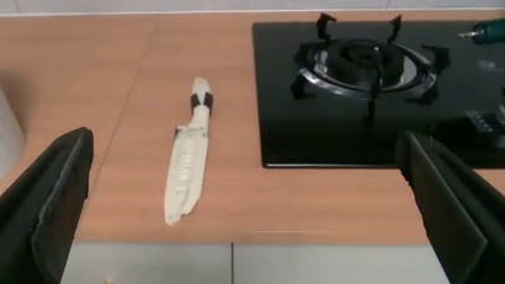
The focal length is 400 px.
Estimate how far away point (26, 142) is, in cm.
53.0
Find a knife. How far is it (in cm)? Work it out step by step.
Location: (187, 154)
Endpoints: (172, 149), (206, 154)
Size in the image = sqrt((206 - 172)^2 + (154 - 149)^2) = 34 px
Real size ≈ 4.4 cm
Distance = focal length * real size / size in the image = 400 * 4.4 / 34 = 51.8 cm
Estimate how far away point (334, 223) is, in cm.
42.9
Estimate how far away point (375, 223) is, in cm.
43.0
